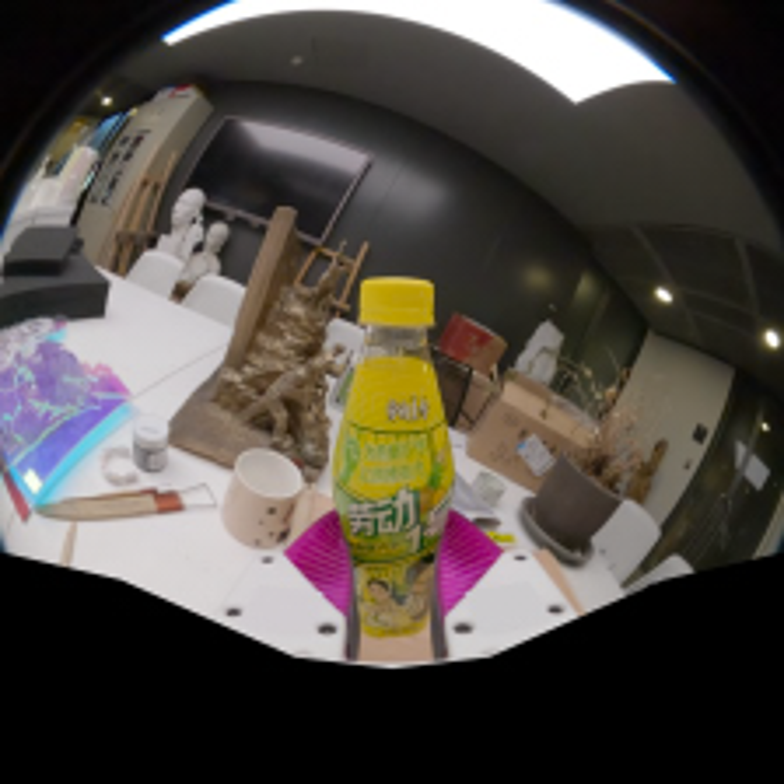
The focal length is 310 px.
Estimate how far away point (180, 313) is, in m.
0.859
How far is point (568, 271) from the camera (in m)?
2.558
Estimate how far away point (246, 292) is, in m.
0.453
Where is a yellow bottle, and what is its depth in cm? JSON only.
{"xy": [393, 470], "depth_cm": 10.5}
